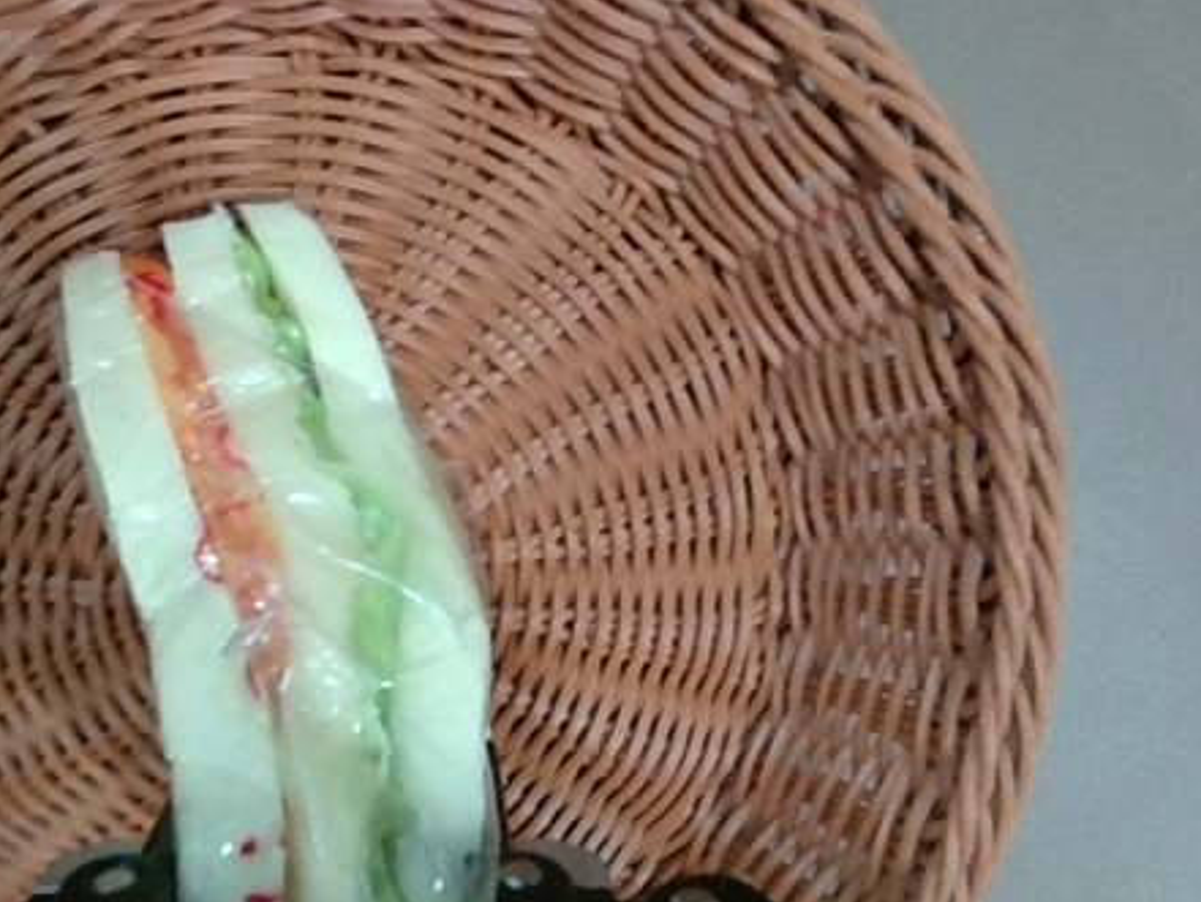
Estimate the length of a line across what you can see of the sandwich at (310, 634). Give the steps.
True size ≈ 4.5 cm
Edge pixels: (154, 660), (479, 606)
Apparent size = sqrt((479 - 154)^2 + (660 - 606)^2) = 329 px
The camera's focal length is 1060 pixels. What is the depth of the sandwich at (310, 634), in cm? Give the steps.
Distance from the camera = focal length * true size / apparent size = 1060 * 4.5 / 329 = 14.5 cm
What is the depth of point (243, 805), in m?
0.132
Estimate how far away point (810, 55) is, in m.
0.177
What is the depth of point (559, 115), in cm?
21.7
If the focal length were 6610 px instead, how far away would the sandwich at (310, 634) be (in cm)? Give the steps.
Distance from the camera = focal length * true size / apparent size = 6610 * 4.5 / 329 = 90.4 cm
